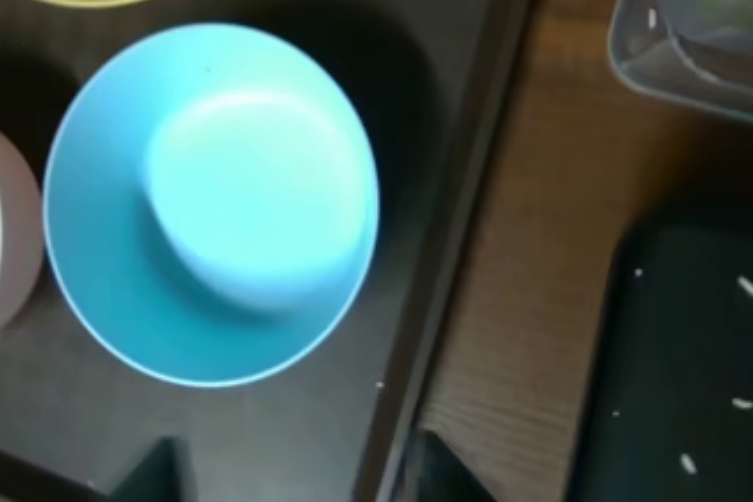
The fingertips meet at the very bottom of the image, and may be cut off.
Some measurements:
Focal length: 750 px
**What's the forward offset of the light blue bowl near 210,171 from the fingertips along the tool axis? In centimeters, please. Number only.**
20.4

**Left of the end effector or right of it, where's the light blue bowl near 210,171?**
left

